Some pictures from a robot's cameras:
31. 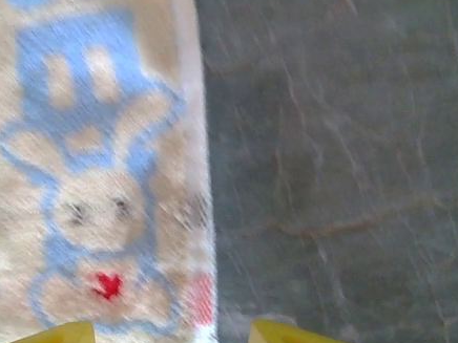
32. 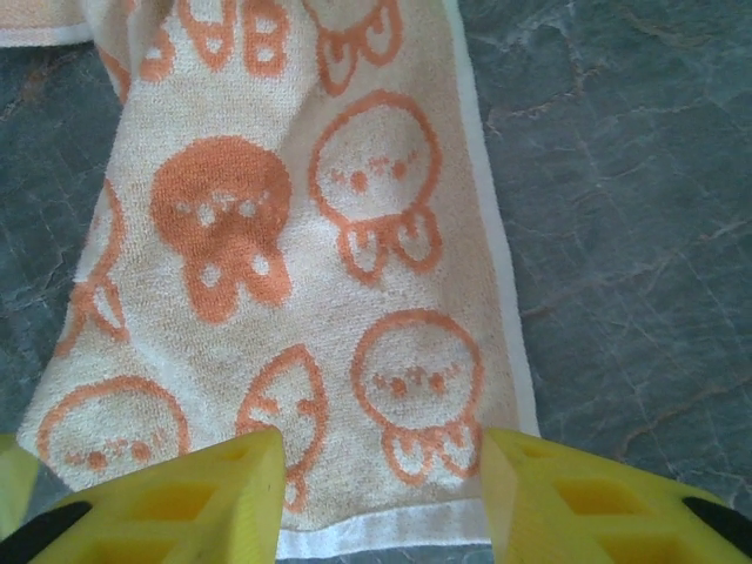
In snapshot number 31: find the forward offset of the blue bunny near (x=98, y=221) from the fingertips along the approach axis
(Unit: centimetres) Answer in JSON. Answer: {"estimate_cm": 4.5}
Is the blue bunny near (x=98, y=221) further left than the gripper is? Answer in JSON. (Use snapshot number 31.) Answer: {"estimate": true}
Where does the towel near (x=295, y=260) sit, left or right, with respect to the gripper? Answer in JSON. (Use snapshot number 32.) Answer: {"estimate": "left"}
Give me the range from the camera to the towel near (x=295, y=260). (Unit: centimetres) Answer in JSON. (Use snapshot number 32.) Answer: {"estimate_cm": 17.1}
